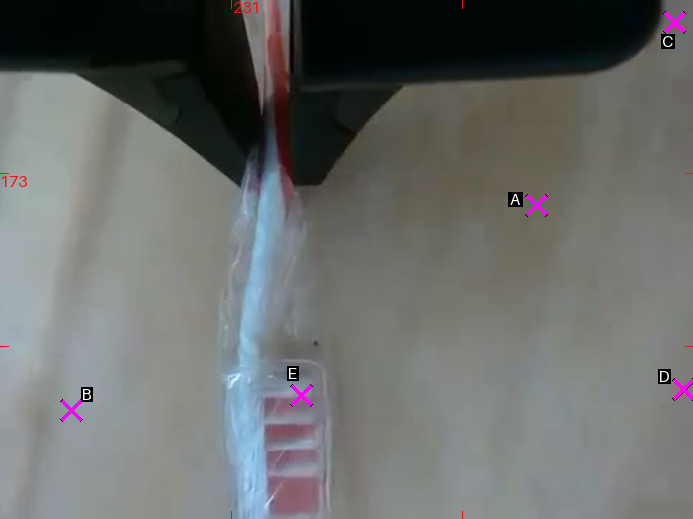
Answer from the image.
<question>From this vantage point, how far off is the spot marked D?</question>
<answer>Roughly 8.5 cm</answer>
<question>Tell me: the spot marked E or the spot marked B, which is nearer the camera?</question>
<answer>The spot marked E</answer>
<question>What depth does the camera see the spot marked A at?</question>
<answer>Roughly 9.4 cm</answer>
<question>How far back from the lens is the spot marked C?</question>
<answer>Roughly 8.7 cm</answer>
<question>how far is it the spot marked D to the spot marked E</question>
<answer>Roughly 7.4 cm</answer>
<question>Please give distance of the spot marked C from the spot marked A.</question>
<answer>Roughly 4.0 cm</answer>
